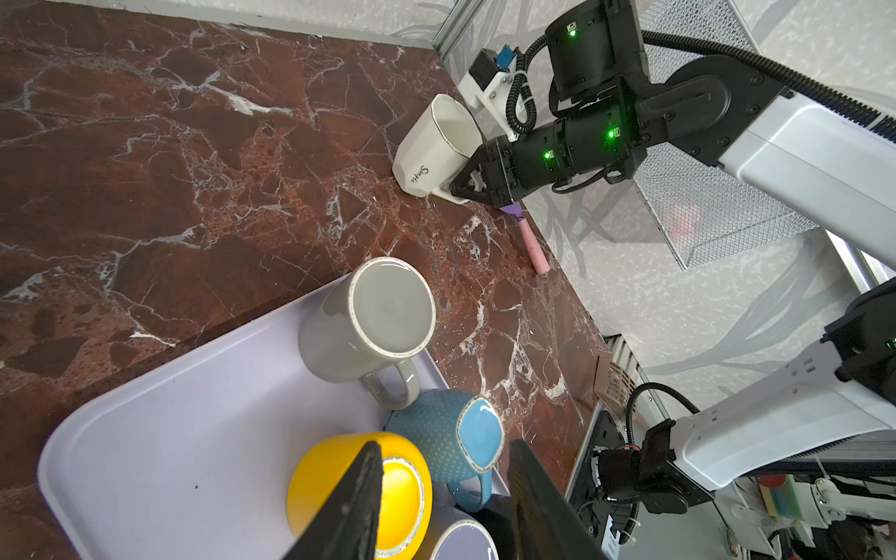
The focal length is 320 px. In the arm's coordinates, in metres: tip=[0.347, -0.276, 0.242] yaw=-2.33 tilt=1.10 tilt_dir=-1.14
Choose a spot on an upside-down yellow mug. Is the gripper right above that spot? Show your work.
Upside-down yellow mug: at (320, 479)
Going straight down, the gripper lands at: (276, 467)
Offset right in the image ≈ 0.019 m
Offset up in the image ≈ -0.007 m
Image right, in the arm's axes = (cos(yaw), sin(yaw)) = (cos(-2.33), sin(-2.33)) = (-0.688, -0.725)
Image up, in the arm's axes = (-sin(yaw), cos(yaw)) = (0.725, -0.688)
Move = offset right × image right + offset up × image up = 0.019 × (-0.688, -0.725) + (-0.007) × (0.725, -0.688) = (-0.018, -0.009) m
New position = tip + move = (0.347, -0.276) + (-0.018, -0.009) = (0.329, -0.285) m
Distance to move = √((-0.018)² + (-0.009)²) = 0.02012 m
Lined up (within 0.02 m)? 0.02012 ≥ 0.02, so no
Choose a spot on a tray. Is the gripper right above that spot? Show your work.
Tray: at (169, 436)
Going straight down, the gripper lands at: (276, 467)
Offset right in the image ≈ -0.074 m
Offset up in the image ≈ 0.019 m
Image right, in the arm's axes = (cos(yaw), sin(yaw)) = (cos(-2.33), sin(-2.33)) = (-0.688, -0.725)
Image up, in the arm's axes = (-sin(yaw), cos(yaw)) = (0.725, -0.688)
Move = offset right × image right + offset up × image up = -0.074 × (-0.688, -0.725) + 0.019 × (0.725, -0.688) = (0.065, 0.041) m
New position = tip + move = (0.347, -0.276) + (0.065, 0.041) = (0.412, -0.235) m
Distance to move = √(0.065² + 0.041²) = 0.077 m
Lined up (within 0.02 m)? 0.077 ≥ 0.02, so no
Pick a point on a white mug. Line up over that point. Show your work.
White mug: at (431, 144)
Going straight down, the gripper lands at: (276, 467)
Offset right in the image ≈ 0.075 m
Offset up in the image ≈ 0.309 m
Image right, in the arm's axes = (cos(yaw), sin(yaw)) = (cos(-2.33), sin(-2.33)) = (-0.688, -0.725)
Image up, in the arm's axes = (-sin(yaw), cos(yaw)) = (0.725, -0.688)
Move = offset right × image right + offset up × image up = 0.075 × (-0.688, -0.725) + 0.309 × (0.725, -0.688) = (0.172, -0.267) m
New position = tip + move = (0.347, -0.276) + (0.172, -0.267) = (0.519, -0.543) m
Distance to move = √(0.172² + (-0.267)²) = 0.318 m
Lined up already (within 0.02 m)? 0.318 ≥ 0.02, so no
